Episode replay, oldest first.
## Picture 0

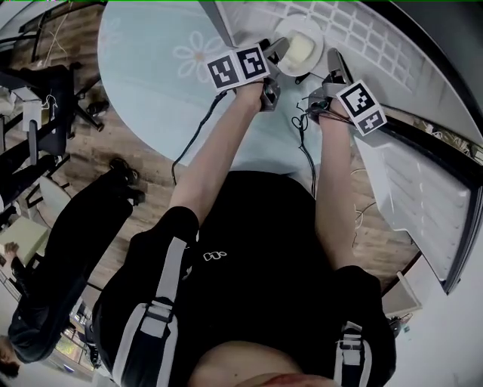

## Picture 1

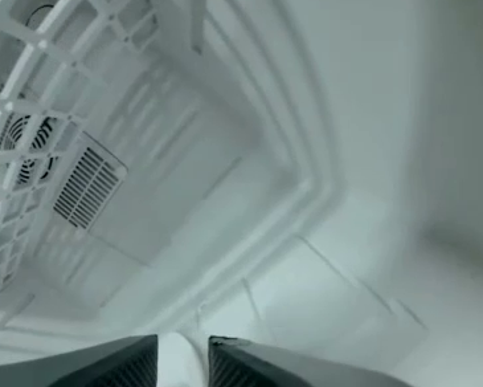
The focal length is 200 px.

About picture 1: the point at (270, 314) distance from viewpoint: 12.8 centimetres
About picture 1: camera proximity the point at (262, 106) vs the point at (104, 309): the point at (262, 106)
